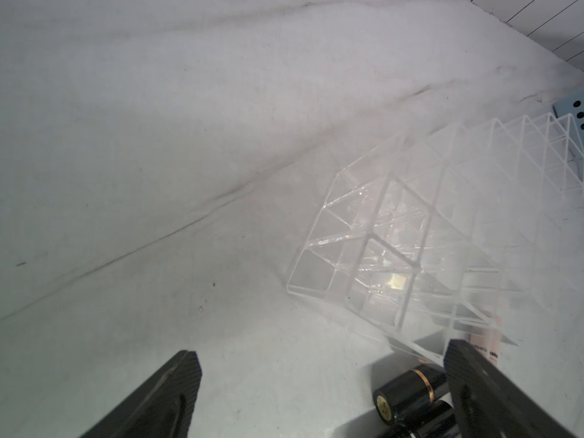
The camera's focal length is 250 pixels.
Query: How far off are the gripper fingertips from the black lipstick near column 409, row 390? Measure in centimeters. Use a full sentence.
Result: Right now, the black lipstick near column 409, row 390 is 9.8 centimetres from the gripper tips.
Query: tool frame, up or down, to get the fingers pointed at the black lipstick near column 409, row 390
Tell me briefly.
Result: Move the gripper down.
